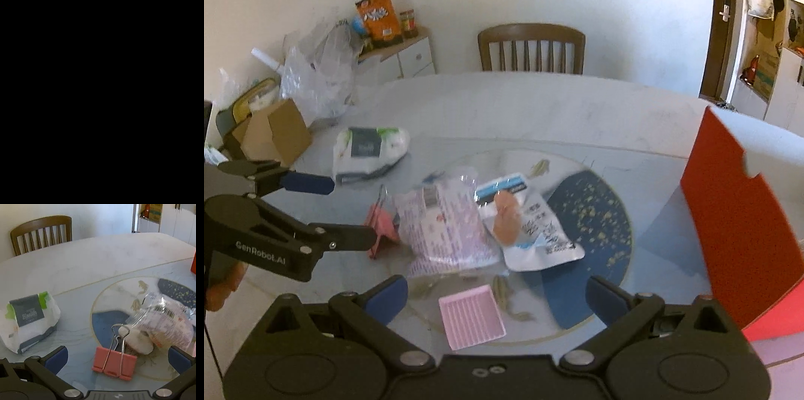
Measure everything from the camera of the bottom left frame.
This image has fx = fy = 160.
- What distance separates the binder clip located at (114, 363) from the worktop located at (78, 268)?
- Approximately 28 cm.
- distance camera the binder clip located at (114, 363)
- Approximately 18 cm.
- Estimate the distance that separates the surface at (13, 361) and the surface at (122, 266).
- Approximately 32 cm.
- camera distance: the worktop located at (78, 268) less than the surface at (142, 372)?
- Nope.
